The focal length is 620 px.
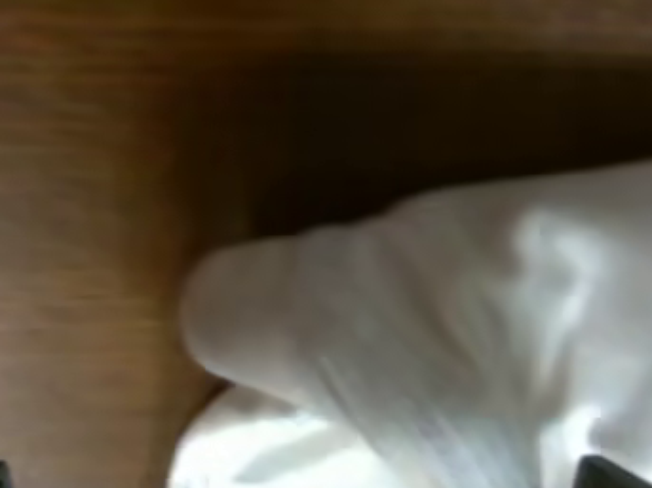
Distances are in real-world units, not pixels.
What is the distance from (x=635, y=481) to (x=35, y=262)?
10.2 centimetres

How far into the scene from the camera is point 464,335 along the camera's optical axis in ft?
0.338

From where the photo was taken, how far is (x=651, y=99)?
11.4 cm

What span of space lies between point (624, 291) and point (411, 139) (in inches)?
1.80

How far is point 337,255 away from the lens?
0.338 ft

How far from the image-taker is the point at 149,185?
0.106 m

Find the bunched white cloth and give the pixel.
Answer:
[506, 350]

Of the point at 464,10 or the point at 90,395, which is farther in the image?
the point at 90,395

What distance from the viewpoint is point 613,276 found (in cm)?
10.9

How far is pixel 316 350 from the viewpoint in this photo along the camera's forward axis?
0.099 metres

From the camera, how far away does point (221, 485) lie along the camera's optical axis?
0.403 ft

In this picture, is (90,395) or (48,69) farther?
(90,395)

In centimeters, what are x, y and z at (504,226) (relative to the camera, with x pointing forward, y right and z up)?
(10.4, 2.9, 0.3)

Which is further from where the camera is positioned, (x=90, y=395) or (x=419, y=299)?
(x=90, y=395)

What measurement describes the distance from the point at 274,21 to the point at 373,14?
0.052 feet

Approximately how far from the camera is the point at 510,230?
104 millimetres

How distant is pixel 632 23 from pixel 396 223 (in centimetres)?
5.2

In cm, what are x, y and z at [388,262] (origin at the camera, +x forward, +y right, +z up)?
(10.2, 1.0, -0.3)
